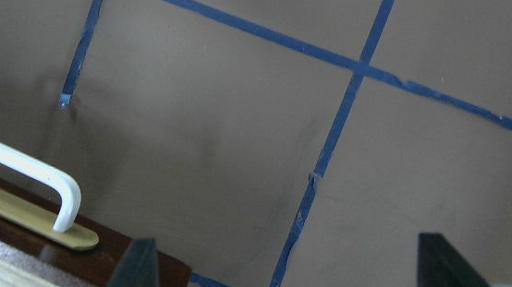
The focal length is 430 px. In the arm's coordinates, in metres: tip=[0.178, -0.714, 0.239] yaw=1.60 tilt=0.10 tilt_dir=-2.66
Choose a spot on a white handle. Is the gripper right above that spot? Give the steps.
White handle: pixel (58, 180)
Where the gripper would land: (277, 147)
Offset right in the picture ≈ -0.135 m
Offset up in the picture ≈ 0.004 m
Picture right, in the arm's axes = (cos(yaw), sin(yaw)) = (cos(1.60), sin(1.60)) = (-0.029, 1.000)
Picture up, in the arm's axes = (-sin(yaw), cos(yaw)) = (-1.000, -0.029)
Move = offset right × picture right + offset up × picture up = -0.135 × (-0.029, 1.000) + 0.004 × (-1.000, -0.029) = (0.000, -0.135) m
Target = tip + move = (0.178, -0.714) + (0.000, -0.135) = (0.178, -0.849) m
Distance to move = √(0.000² + (-0.135)²) = 0.135 m
Lined up (within 0.02 m)? 0.135 ≥ 0.02, so no
